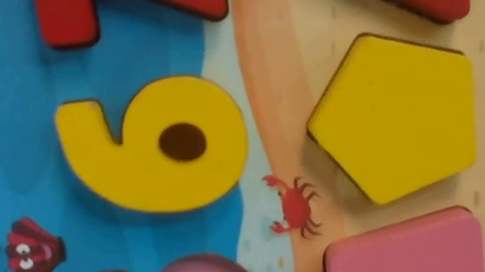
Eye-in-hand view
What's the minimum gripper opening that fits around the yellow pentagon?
3.4cm

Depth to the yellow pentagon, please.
15.3cm

